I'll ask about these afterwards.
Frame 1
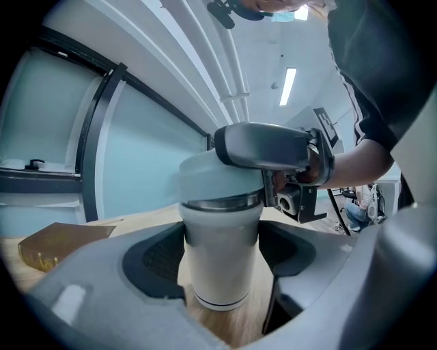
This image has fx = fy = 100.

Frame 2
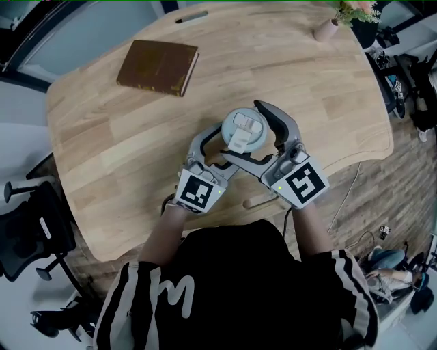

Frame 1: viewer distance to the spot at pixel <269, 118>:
338.7 cm
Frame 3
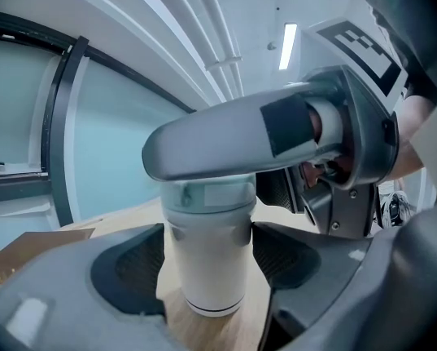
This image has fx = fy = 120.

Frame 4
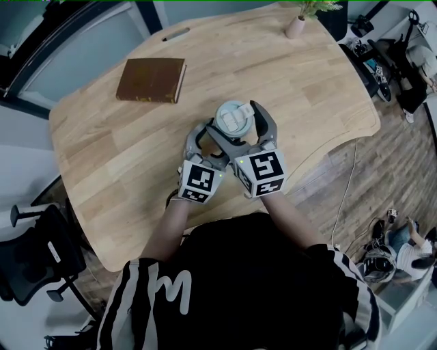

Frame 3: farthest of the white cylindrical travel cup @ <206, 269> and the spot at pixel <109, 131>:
The spot at pixel <109, 131>
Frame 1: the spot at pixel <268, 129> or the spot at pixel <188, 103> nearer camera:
The spot at pixel <268, 129>
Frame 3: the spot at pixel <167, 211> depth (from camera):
7.2 cm
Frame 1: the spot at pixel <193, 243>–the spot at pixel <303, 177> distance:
15.3 cm
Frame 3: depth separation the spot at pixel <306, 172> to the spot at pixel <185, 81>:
95.2 cm
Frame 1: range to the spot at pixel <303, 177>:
11.9 cm
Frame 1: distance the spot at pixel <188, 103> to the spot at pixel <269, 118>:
341.7 cm
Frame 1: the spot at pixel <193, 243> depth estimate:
7.5 cm
